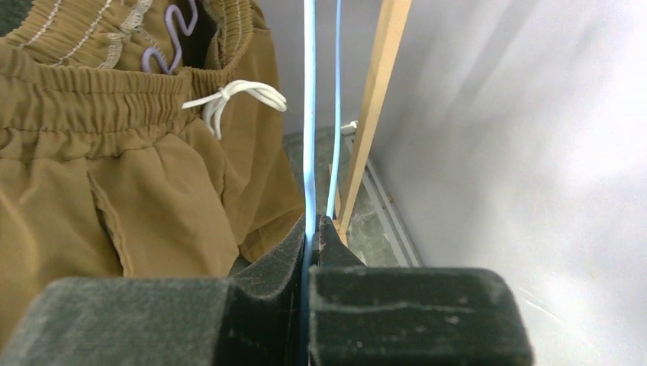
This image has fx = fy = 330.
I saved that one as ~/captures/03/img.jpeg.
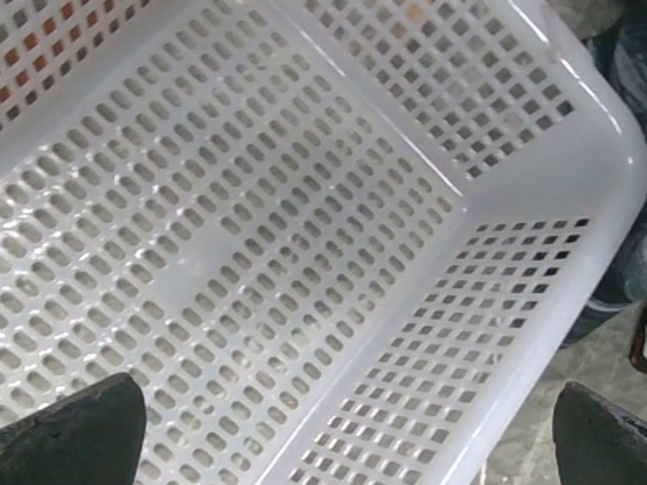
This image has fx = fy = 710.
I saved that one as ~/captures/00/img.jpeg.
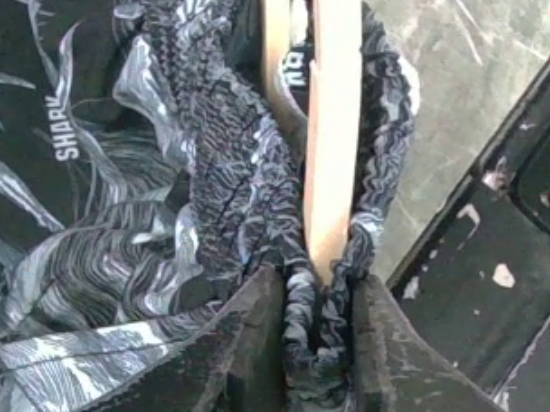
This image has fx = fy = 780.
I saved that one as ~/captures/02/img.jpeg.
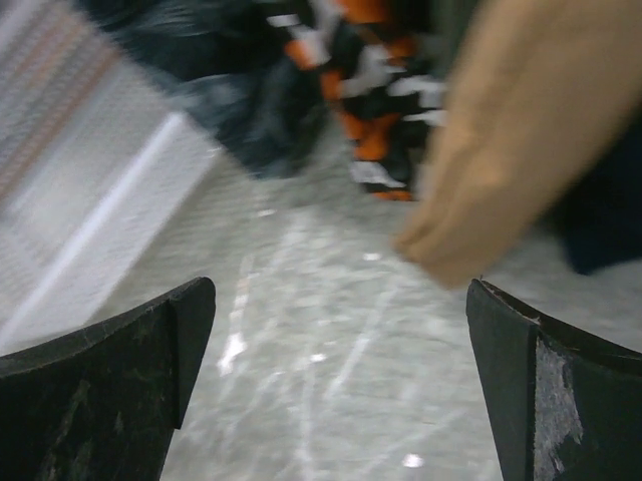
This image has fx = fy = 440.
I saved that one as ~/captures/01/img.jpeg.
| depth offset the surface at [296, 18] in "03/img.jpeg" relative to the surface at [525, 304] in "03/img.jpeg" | 10.2 cm |
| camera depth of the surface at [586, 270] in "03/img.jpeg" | 30.2 cm |
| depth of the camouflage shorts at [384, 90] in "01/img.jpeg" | 30.0 cm |
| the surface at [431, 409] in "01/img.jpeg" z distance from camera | 32.2 cm |
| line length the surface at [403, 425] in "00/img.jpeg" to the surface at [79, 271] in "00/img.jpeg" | 16.6 cm |
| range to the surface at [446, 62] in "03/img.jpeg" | 41.4 cm |
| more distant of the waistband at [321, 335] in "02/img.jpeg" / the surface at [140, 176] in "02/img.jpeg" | the surface at [140, 176] in "02/img.jpeg" |
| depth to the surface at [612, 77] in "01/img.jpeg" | 12.5 cm |
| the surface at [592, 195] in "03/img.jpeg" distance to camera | 27.9 cm |
